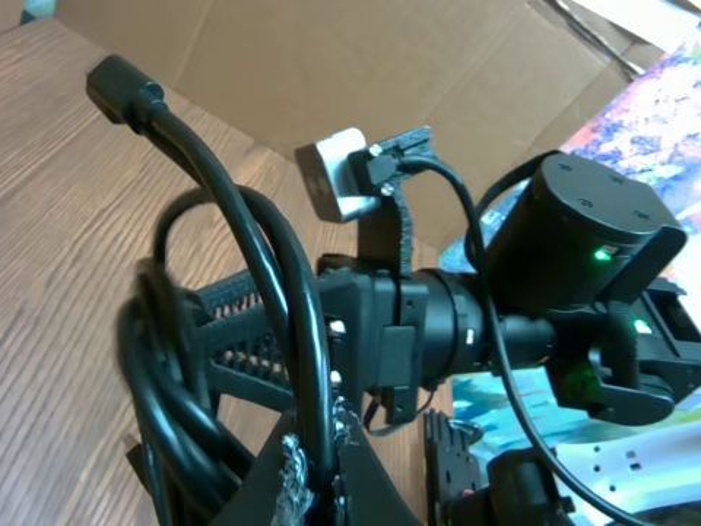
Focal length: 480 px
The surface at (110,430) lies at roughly 41.1 cm from the camera.
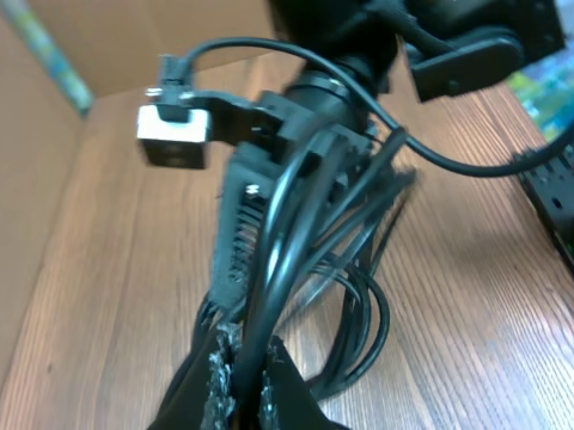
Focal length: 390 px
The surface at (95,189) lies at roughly 70.5 cm from the camera.
